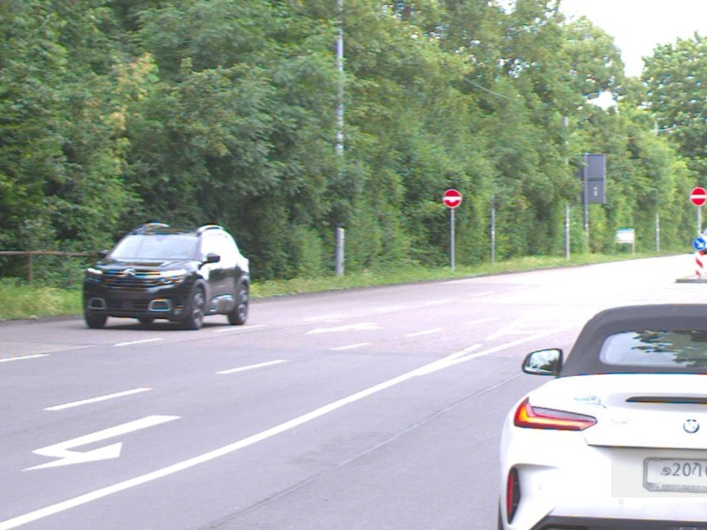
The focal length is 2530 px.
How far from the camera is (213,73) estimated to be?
188 ft

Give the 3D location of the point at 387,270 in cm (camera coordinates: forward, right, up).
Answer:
(6813, 92, -16)

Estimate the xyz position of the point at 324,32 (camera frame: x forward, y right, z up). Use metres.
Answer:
(64.24, -0.73, 5.86)

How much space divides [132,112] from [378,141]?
15979 millimetres

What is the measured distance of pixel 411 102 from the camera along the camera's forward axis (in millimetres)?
79734

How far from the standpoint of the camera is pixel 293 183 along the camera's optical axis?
186 ft

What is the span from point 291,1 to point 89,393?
43039 millimetres

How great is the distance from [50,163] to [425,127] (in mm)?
34014

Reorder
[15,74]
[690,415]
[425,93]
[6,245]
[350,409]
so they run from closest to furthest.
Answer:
[690,415]
[350,409]
[6,245]
[15,74]
[425,93]

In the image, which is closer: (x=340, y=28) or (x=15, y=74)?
(x=15, y=74)

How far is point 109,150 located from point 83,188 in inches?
41.9

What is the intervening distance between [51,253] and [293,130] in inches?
467

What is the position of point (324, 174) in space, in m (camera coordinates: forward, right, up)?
(60.68, -0.70, 2.15)

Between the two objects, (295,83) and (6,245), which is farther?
(295,83)

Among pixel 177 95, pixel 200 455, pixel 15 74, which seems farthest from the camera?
pixel 177 95

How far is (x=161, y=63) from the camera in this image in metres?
52.9

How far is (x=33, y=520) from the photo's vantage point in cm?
1418

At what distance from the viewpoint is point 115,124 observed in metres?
53.4

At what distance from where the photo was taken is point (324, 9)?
65.7 m

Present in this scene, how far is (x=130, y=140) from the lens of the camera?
49786 millimetres

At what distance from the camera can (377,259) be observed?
71.7 meters

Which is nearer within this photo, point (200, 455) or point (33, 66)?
point (200, 455)

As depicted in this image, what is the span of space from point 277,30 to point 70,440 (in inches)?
1517
